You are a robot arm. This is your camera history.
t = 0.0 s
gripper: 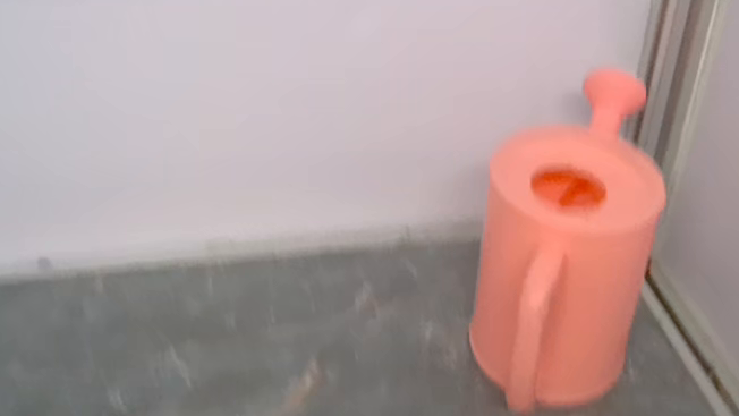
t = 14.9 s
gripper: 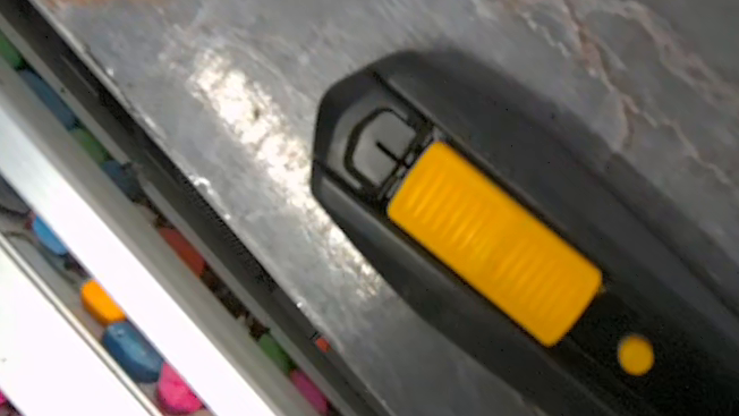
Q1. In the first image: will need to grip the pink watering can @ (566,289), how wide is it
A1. roughly 8.7 cm

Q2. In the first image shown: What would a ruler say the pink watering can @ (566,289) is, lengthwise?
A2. roughly 19.9 cm

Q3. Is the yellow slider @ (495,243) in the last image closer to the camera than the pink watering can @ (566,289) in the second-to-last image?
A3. yes

